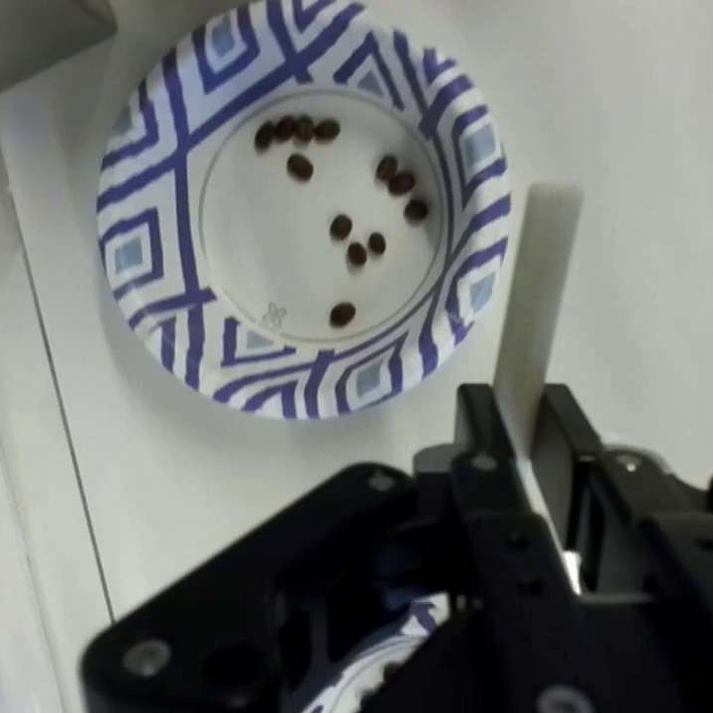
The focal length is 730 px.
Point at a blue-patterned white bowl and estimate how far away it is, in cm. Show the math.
Pixel: (230, 273)
Opposite edges: (126, 108), (477, 315)
Span in the image = sqrt((477 - 126)**2 + (315 - 108)**2) = 407 px
Real span ~ 14.9 cm
Depth = focal length * real span / span in the image = 730 * 14.9 / 407 = 26.7 cm
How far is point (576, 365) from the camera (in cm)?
27.6
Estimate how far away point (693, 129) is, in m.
0.267
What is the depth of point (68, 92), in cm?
31.2
